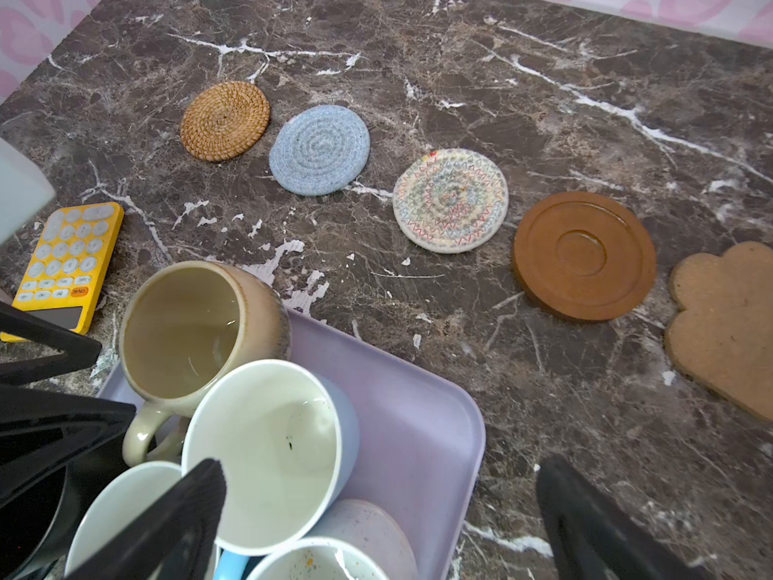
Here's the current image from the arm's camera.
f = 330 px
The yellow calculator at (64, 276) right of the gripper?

No.

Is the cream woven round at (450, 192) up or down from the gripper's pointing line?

up

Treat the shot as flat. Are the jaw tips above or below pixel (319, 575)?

Above.

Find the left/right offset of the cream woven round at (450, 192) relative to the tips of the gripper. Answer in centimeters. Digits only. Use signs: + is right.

+7.2

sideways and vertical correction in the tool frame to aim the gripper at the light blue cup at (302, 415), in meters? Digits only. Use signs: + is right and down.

[-0.059, +0.117]

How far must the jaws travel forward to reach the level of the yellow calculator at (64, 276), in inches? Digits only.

9.2

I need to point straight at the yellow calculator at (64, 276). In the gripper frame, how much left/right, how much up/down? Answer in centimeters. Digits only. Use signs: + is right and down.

[-30.6, +4.6]

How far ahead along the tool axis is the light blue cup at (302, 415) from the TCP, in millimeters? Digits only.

132

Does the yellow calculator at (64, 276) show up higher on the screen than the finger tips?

Yes.

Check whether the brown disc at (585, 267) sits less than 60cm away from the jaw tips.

Yes.

